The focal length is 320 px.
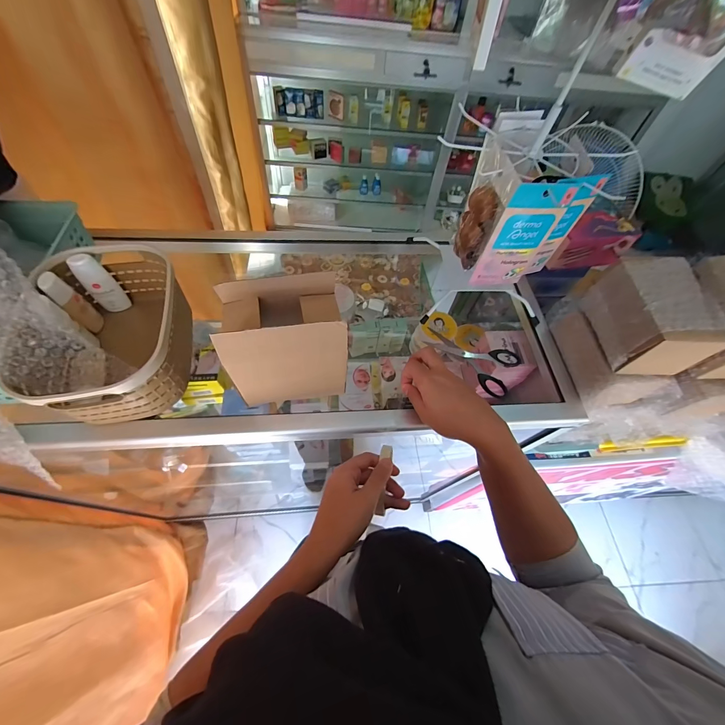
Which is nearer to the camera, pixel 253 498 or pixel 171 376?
pixel 171 376

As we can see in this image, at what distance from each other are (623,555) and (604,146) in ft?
4.911

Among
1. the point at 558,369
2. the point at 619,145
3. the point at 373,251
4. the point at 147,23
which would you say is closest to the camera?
the point at 558,369

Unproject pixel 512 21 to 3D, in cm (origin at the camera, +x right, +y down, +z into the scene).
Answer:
(58.7, -133.4, 125.0)

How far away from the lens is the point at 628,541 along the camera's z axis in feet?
4.259

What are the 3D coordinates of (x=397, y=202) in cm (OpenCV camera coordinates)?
(22.3, -103.7, 206.7)

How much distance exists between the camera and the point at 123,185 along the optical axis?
29.85 inches

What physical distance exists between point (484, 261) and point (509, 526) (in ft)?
1.075

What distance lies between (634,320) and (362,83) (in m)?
1.640

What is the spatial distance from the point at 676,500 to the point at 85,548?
2041 millimetres

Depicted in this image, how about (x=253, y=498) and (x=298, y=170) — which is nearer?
(x=253, y=498)

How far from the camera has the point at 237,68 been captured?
45.70 inches

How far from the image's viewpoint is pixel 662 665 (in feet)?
0.758

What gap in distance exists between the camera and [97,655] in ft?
2.167

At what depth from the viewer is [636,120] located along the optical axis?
160.4cm

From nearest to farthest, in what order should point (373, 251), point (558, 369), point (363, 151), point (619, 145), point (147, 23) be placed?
1. point (558, 369)
2. point (147, 23)
3. point (619, 145)
4. point (363, 151)
5. point (373, 251)

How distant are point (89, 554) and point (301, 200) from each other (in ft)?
5.909

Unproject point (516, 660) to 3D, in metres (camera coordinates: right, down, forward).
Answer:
(0.102, 0.196, 0.211)

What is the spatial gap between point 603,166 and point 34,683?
174.7cm

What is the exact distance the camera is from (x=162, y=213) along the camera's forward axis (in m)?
0.854

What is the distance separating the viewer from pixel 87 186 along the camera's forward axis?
2.345 feet

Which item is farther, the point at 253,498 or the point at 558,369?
the point at 253,498

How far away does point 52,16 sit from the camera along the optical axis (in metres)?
0.530
